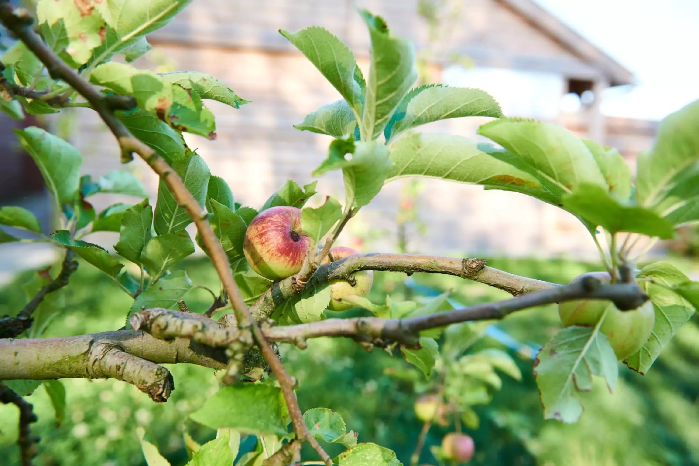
[INFO] direct distance the thin twig at <335, 235>–the surface at <148, 220>: 16.0 cm
[INFO] direct distance the sunlit leaf at <440, 107>–the unripe apple at <614, 321>: 18.0 cm
[INFO] direct distance the thick tree branch at <386, 325>–the green leaf at <462, 163>: 13.0 cm
[INFO] direct distance the surface at <484, 109>–the surface at <333, 49>: 11.3 cm
[INFO] the thin twig at <335, 235> distance from lens: 44.5 cm
[INFO] more distant: the sunlit leaf at <440, 107> or the thick tree branch at <386, 325>: the sunlit leaf
[INFO] distance camera to the unripe apple at <614, 321>: 40.9 cm
[INFO] the surface at <148, 220> depth beyond the green leaf at <462, 163>: 7.5 cm
